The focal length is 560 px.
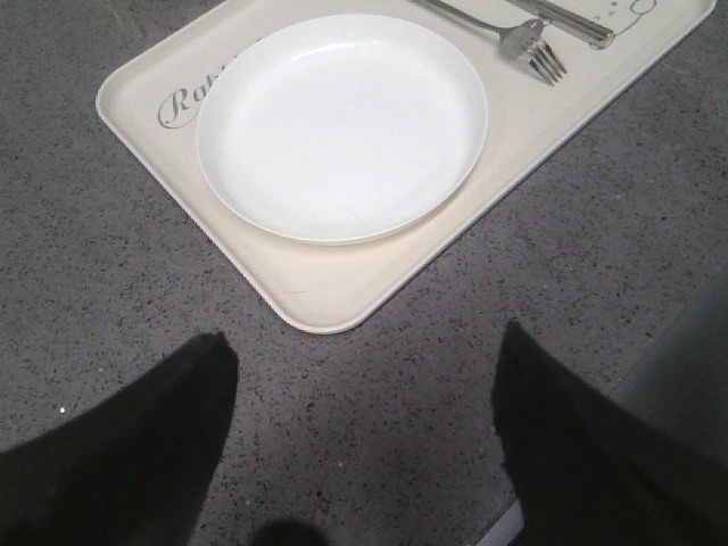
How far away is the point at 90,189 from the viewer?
370 millimetres

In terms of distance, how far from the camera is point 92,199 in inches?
14.41

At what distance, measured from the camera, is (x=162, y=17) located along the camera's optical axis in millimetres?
449

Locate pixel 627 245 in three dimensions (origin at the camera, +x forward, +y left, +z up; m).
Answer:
(0.312, -0.146, 0.001)

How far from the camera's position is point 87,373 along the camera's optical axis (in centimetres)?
30.7

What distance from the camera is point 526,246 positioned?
0.317 meters

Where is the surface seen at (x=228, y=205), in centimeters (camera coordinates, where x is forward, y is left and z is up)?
(32.6, 8.0, 2.5)

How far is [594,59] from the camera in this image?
1.238 feet

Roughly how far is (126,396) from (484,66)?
35.3cm

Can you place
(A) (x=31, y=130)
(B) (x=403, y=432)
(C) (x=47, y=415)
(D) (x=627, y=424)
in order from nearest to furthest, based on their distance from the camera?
(D) (x=627, y=424) < (B) (x=403, y=432) < (C) (x=47, y=415) < (A) (x=31, y=130)

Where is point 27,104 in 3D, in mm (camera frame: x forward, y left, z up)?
(416, 249, 106)

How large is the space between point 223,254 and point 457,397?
0.523ft

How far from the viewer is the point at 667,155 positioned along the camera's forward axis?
337 millimetres

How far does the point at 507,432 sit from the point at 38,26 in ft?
1.667

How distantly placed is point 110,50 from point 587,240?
374 millimetres

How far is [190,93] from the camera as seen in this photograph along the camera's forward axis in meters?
0.401

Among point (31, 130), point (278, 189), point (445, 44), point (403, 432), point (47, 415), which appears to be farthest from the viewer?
point (31, 130)

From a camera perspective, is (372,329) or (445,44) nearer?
(372,329)

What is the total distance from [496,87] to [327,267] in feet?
0.560

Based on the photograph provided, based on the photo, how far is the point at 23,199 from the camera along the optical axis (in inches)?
14.63

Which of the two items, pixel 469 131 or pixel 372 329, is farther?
pixel 469 131

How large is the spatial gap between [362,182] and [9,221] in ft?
0.755

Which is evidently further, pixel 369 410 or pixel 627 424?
pixel 369 410
